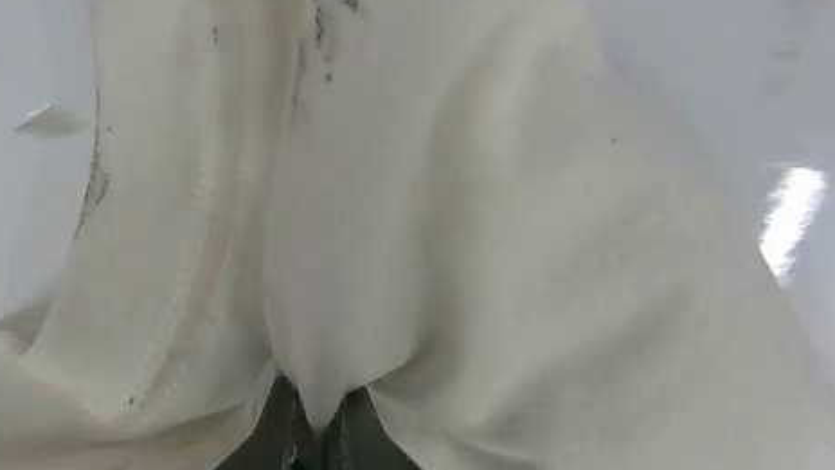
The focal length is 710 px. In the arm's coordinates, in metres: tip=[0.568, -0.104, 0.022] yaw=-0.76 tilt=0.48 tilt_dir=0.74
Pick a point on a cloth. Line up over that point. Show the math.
Cloth: at (382, 171)
Where the gripper would land: (322, 381)
Gap right in the picture ≈ 0.011 m
Gap up in the picture ≈ 0.048 m
Picture right, in the arm's axes = (cos(yaw), sin(yaw)) = (cos(-0.76), sin(-0.76)) = (0.725, -0.689)
Picture up, in the arm's axes = (-sin(yaw), cos(yaw)) = (0.689, 0.725)
Move = gap right × picture right + gap up × picture up = 0.011 × (0.725, -0.689) + 0.048 × (0.689, 0.725) = (0.041, 0.027) m
Goal = tip + move = (0.568, -0.104) + (0.041, 0.027) = (0.609, -0.077) m
Distance to move = √(0.041² + 0.027²) = 0.049 m
Lined up before the move (within 0.02 m)? 0.049 ≥ 0.02, so no
